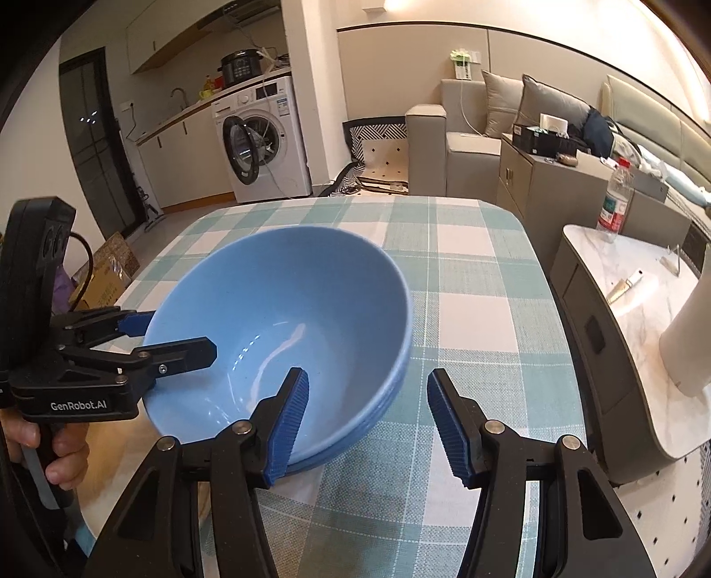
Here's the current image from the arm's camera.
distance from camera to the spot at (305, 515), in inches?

5.7 in

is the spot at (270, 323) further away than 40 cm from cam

no

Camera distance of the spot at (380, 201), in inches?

18.1 in

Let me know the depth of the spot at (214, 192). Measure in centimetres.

185.1 cm

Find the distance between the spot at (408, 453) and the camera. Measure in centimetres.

17.3 cm

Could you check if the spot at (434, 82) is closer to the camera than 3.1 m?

yes

